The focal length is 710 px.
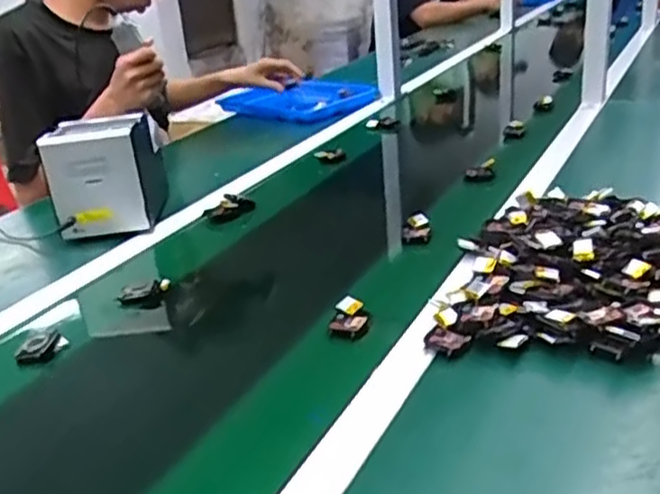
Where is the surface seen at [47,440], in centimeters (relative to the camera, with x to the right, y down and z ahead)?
(-30.4, 20.8, 76.1)

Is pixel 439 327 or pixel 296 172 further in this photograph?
pixel 296 172

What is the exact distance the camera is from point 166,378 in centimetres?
145.2

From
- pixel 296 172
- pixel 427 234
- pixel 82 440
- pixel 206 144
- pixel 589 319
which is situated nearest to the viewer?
pixel 589 319

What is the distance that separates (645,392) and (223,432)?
13.61 inches

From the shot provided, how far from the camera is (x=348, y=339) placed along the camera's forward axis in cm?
69.0

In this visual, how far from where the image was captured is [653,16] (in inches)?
95.77

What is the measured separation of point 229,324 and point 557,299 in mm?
965

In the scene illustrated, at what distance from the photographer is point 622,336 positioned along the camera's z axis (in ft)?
1.99

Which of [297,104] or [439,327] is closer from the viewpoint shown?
[439,327]

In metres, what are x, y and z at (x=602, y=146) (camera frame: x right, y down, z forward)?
(0.576, -0.212, 1.492)

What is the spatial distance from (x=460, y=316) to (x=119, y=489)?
17.30 inches

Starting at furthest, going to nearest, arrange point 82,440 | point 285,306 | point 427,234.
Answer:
1. point 285,306
2. point 427,234
3. point 82,440

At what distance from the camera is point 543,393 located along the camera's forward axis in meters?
0.58

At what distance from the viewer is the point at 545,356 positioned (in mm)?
622

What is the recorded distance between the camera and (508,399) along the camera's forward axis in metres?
0.58

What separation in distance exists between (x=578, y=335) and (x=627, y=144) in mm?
986

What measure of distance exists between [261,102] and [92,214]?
25.92 inches

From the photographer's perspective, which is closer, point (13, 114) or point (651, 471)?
point (651, 471)

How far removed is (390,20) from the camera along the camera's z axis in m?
1.60

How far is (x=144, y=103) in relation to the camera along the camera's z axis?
1.22m

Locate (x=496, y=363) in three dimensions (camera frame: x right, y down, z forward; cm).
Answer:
(14.5, 10.2, 61.6)

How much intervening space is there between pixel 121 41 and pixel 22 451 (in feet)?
2.28
